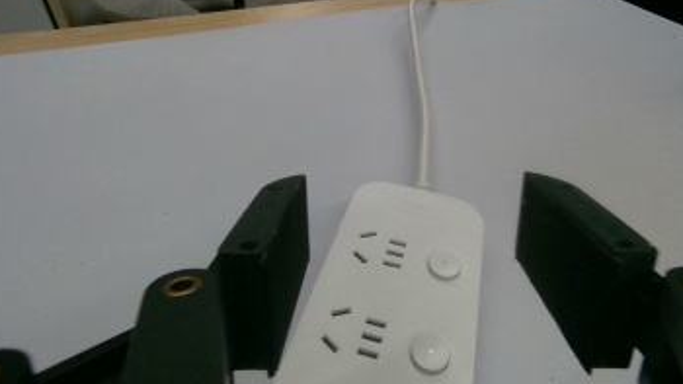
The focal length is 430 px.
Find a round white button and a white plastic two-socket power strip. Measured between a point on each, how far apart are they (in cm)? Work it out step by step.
Round white button: pixel (430, 349), depth ~ 15.5 cm
White plastic two-socket power strip: pixel (379, 357), depth ~ 15.2 cm
Difference in the image plane ~ 1.9 cm
Depth difference = 15.5 - 15.2 = 0.3 cm
Straight-line distance = sqrt(difference in the image plane**2 + depth difference**2) = sqrt(1.9**2 + 0.3**2) = 1.9 cm
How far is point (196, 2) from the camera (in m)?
1.814
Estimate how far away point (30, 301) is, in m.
0.189
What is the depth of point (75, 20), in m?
1.345
